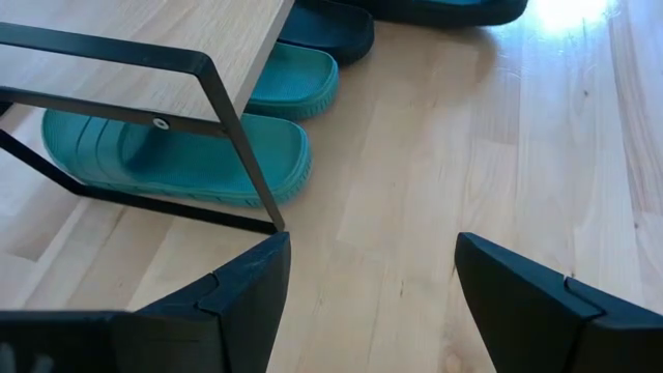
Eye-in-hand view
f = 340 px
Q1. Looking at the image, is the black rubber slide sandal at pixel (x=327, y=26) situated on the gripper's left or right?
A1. left

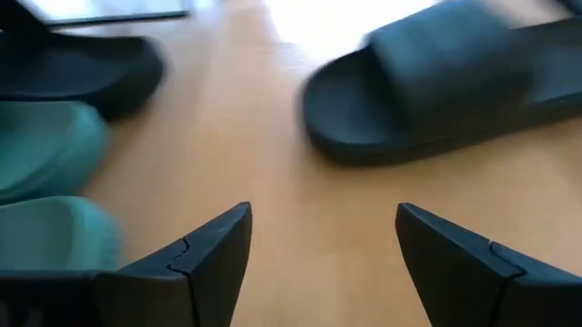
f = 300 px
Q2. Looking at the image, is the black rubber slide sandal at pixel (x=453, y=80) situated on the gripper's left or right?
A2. right

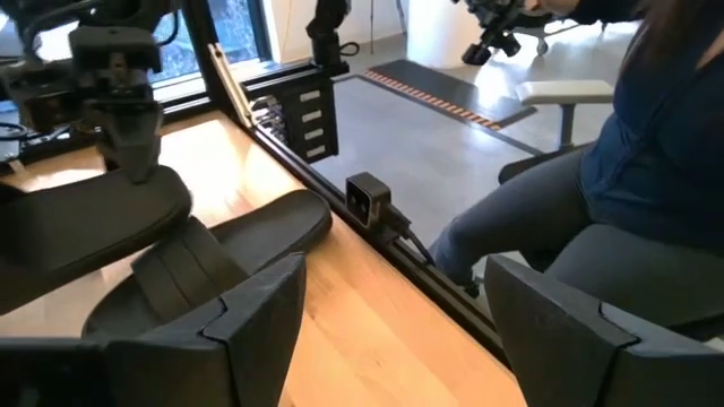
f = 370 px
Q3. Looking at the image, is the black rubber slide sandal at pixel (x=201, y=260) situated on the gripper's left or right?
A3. left

